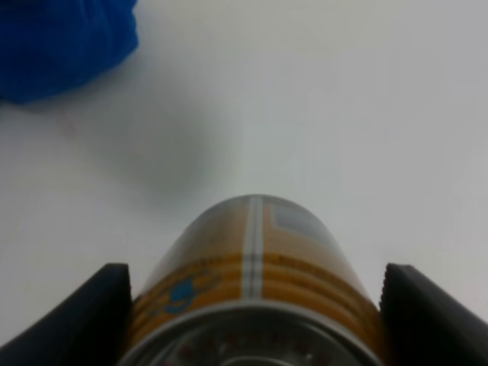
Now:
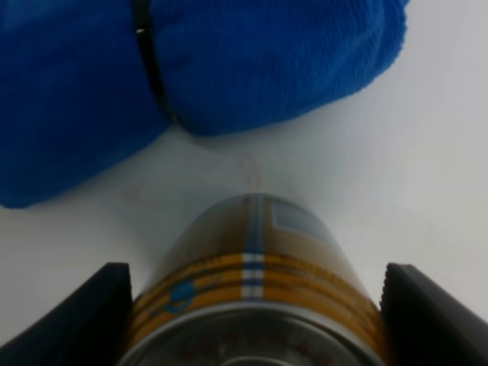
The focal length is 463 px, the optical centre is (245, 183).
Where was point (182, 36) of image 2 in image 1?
out of view
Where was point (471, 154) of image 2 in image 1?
[226, 111]
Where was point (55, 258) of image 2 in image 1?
out of view
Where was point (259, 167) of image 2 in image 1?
[76, 137]
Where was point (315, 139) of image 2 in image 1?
[115, 113]
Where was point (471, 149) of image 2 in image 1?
[226, 108]
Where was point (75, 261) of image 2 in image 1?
out of view
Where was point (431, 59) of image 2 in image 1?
[190, 49]
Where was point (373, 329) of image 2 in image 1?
on the gripper
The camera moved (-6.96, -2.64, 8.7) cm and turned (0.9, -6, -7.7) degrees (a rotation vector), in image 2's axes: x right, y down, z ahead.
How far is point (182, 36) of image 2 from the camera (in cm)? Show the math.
Match in image 1: out of view, so can't triangulate
Depth ≈ 13.5 cm
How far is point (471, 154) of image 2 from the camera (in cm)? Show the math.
Match in image 1: (226, 111)
Lens distortion: small
Without the rotation = (226, 111) rotated by (-0.9, 6, 7.7) degrees = (284, 120)
Shift in x = 284 - 471 = -187 px
Pixels from centre = 284 - 245 = 39 px
Depth = (focal length * move right - pixels from centre * move ahead) / shift = (463 * (-6.96) - 39 * 8.7) / (-187) = (-3222.48 - 339.3) / (-187) = -3561.78 / (-187) = 19.0 cm
